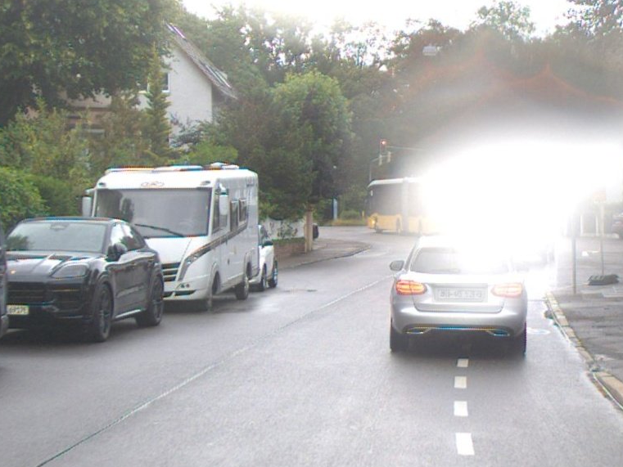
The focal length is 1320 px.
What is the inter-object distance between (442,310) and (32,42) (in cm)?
2760

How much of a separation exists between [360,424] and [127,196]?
48.1ft

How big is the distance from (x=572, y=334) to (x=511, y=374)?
4.54 meters

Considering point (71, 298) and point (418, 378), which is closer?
point (418, 378)

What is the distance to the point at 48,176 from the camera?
30817 mm

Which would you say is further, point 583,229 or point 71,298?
point 583,229

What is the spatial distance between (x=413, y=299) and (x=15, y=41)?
92.7 feet

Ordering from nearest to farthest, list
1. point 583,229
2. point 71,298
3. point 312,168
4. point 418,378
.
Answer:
point 418,378
point 71,298
point 312,168
point 583,229

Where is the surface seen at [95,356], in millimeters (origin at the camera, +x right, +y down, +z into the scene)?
(-2592, 1414, 16105)

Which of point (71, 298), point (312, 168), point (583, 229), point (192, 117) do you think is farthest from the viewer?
point (583, 229)

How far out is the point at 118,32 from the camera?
42559 millimetres

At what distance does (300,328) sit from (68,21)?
24.1 metres

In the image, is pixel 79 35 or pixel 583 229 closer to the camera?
pixel 79 35

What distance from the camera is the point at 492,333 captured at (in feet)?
51.9

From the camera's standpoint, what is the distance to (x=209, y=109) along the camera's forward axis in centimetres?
6280

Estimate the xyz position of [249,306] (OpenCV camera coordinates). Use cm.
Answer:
(-119, 133, 2546)

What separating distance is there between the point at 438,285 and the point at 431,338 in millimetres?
927

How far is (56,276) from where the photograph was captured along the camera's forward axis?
1746cm

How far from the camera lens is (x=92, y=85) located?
43.5 m

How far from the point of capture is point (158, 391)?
12841mm

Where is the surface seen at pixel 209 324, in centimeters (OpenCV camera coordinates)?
(-163, 138, 2124)

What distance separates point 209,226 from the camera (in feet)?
88.7

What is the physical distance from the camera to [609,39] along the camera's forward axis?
21338mm
